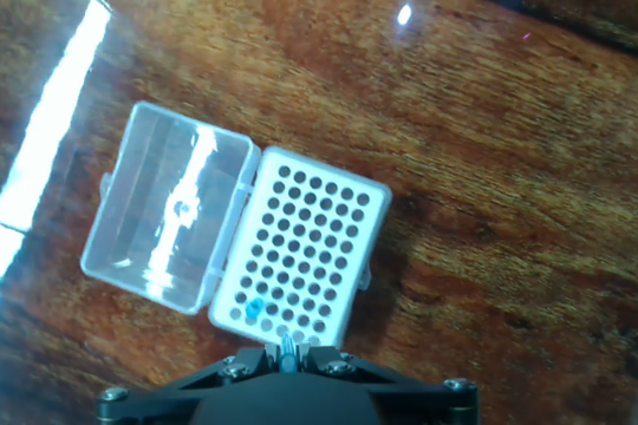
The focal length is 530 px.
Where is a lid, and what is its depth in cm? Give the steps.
Location: (176, 190)
Endpoints: (140, 294), (198, 122)
Span in pixels = sqrt((198 - 140)^2 + (294 - 122)^2) = 182 px
Actual span ≈ 12.9 cm
Distance = focal length * actual span / span in pixels = 530 * 12.9 / 182 = 37.6 cm
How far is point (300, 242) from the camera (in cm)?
33.3
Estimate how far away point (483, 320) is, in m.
0.39
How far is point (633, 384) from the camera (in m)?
0.39
